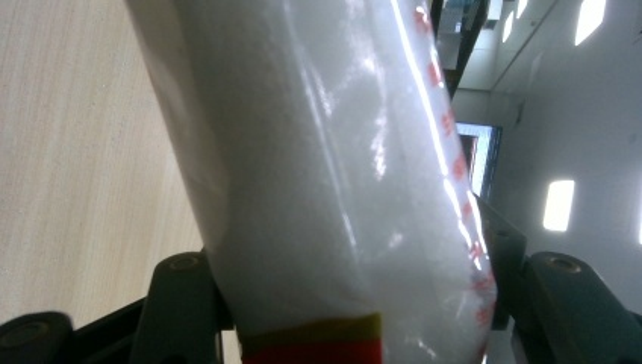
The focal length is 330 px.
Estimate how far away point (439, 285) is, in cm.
6.6
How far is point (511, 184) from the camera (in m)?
3.29
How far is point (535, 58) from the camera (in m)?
3.03
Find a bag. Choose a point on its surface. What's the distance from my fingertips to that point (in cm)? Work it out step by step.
Where the fingertips would meet: at (346, 201), depth ≈ 11.2 cm
Bag: at (326, 175), depth ≈ 5.9 cm
Forward = object depth − fingertip depth = 5.9 − 11.2 = -5.3 cm
Right of the fingertips ≈ -0.8 cm
Down from the fingertips ≈ -0.8 cm
Distance = √(forward² + right² + down²) = √((-5.3)² + (-0.8)² + (-0.8)²) = 5.4 cm
